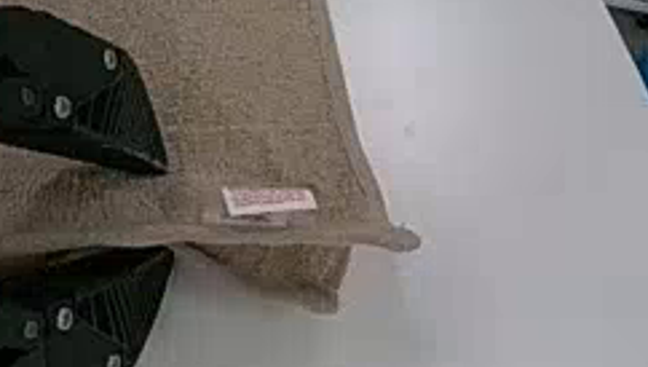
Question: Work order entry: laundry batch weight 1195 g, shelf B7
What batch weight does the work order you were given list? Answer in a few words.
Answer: 1195 g

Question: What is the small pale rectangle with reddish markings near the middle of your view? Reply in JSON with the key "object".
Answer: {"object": "tag"}

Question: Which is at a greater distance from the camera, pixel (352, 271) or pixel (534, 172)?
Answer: Pixel (534, 172).

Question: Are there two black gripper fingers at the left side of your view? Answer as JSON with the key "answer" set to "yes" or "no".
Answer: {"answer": "yes"}

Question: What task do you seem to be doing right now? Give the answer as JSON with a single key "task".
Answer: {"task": "handling a piece of cloth, perhaps to fold or move it"}

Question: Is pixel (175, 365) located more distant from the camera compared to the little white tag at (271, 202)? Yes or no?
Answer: No.

